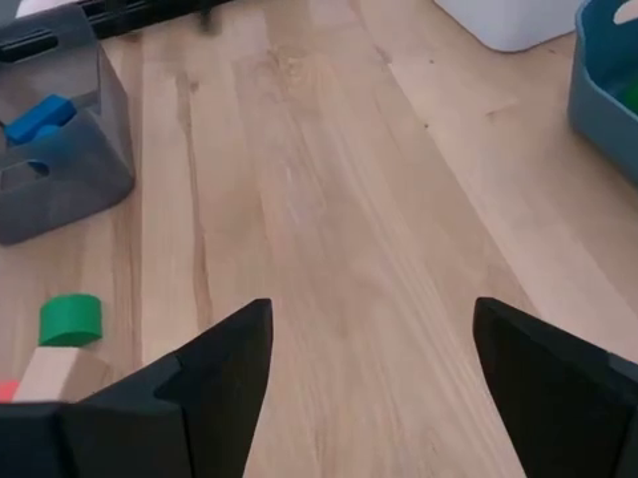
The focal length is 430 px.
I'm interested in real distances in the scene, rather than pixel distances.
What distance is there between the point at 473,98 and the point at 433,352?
21.5cm

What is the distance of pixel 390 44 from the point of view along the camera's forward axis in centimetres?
40.6

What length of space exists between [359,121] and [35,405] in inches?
13.43

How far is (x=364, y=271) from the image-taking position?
0.275 m

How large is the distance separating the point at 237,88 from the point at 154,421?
401 mm

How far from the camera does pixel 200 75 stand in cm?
43.7

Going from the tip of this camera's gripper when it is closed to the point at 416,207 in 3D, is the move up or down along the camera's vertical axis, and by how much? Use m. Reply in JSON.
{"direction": "up", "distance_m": 0.040}

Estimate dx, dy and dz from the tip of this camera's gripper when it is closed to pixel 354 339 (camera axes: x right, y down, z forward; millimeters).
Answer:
(7, 40, 142)

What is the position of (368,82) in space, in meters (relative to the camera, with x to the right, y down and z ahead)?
(0.044, -0.138, 0.380)

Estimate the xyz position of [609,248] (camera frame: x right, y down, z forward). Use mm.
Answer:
(174, 6, 251)

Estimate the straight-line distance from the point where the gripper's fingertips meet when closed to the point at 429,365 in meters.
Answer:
0.143

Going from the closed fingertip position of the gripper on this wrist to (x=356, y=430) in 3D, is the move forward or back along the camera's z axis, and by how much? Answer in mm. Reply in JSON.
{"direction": "forward", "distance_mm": 114}

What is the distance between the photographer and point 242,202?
1.076 feet

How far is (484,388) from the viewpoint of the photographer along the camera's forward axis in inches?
8.75

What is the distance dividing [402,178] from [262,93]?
170 millimetres

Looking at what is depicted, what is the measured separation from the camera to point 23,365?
0.283m

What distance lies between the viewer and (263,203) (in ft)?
1.062

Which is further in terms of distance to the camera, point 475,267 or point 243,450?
point 475,267

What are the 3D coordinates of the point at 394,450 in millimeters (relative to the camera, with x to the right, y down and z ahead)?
(38, 107, 214)

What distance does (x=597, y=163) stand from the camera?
286mm

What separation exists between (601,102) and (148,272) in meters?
0.317

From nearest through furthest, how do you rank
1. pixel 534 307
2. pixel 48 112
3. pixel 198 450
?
pixel 198 450 < pixel 534 307 < pixel 48 112

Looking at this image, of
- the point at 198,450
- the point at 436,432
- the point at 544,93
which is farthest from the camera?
the point at 544,93

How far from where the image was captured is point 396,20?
1.399 ft

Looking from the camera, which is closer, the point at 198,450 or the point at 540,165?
the point at 198,450

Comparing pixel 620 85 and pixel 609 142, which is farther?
pixel 620 85

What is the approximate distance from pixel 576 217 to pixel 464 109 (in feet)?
0.406
